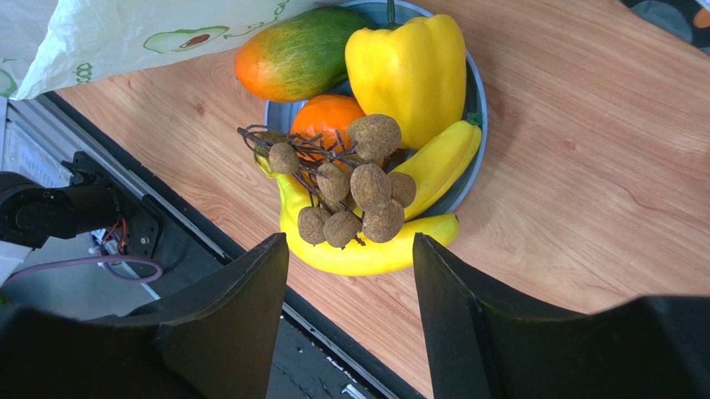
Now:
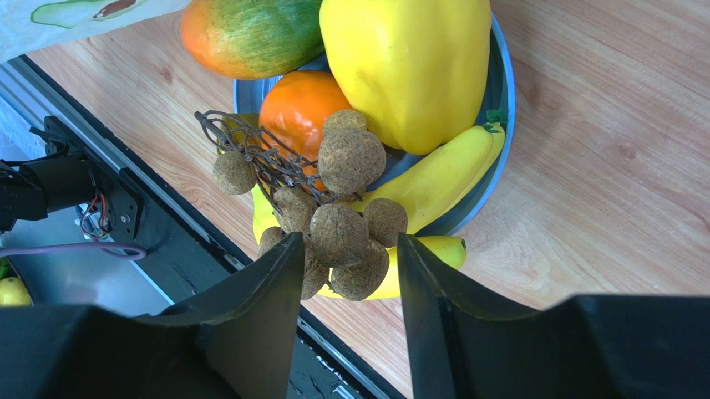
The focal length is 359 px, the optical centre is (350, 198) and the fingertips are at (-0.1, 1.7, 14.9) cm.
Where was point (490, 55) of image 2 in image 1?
[466, 75]
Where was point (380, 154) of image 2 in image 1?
[398, 130]
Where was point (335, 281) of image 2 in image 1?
[367, 225]
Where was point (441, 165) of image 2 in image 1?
[437, 147]
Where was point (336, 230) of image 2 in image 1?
[372, 177]
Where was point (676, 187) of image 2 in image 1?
[606, 168]
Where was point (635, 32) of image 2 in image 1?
[563, 62]
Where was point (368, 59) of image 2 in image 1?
[383, 75]
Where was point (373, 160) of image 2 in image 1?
[394, 134]
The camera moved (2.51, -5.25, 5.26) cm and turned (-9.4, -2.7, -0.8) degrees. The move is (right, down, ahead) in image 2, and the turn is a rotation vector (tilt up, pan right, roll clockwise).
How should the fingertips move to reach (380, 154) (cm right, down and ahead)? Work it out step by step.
Same point in image 1: (398, 130)
Lens distortion: small
Without the rotation = (398, 130) rotated by (9.4, 2.7, 0.8) degrees = (419, 66)
Parallax in y = 66 − 154 = -88 px
Pixels from centre = 66 − 198 = -132 px
Depth = (focal length × move down − pixels from centre × move ahead) ÷ parallax = (359 × (-5.25) − (-132) × 5.26) ÷ (-88) = (-1884.75 − (-694.32)) ÷ (-88) = -1190.43 ÷ (-88) = 13.5 cm
Right of the camera = (x − centre x) × depth ÷ focal length = (380 − 350) × 13.5 ÷ 359 = 1.1 cm
Down from the camera = (y − centre y) × depth ÷ focal length = (154 − 198) × 13.5 ÷ 359 = -1.7 cm
Offset = (right, down, depth) − fingertips = (1.1, -1.7, 13.5) − (-0.1, 1.7, 14.9) = (1.2, -3.4, -1.4) cm
Would closing now pinch that exact spot? no
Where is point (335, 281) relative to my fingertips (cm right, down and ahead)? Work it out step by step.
Same point in image 1: (367, 225)
Lens distortion: small
Without the rotation = (367, 225) rotated by (9.4, 2.7, 0.8) degrees = (384, 166)
Parallax in y = 166 − 281 = -115 px
Pixels from centre = 166 − 198 = -32 px
Depth = (focal length × move down − pixels from centre × move ahead) ÷ parallax = (359 × (-5.25) − (-32) × 5.26) ÷ (-115) = (-1884.75 − (-168.32)) ÷ (-115) = -1716.43 ÷ (-115) = 14.9 cm
Right of the camera = (x − centre x) × depth ÷ focal length = (335 − 350) × 14.9 ÷ 359 = -0.6 cm
Down from the camera = (y − centre y) × depth ÷ focal length = (281 − 198) × 14.9 ÷ 359 = 3.4 cm
Offset = (right, down, depth) − fingertips = (-0.6, 3.4, 14.9) − (-0.1, 1.7, 14.9) = (-0.5, 1.7, 0.0) cm
Would closing now pinch that exact spot? maybe
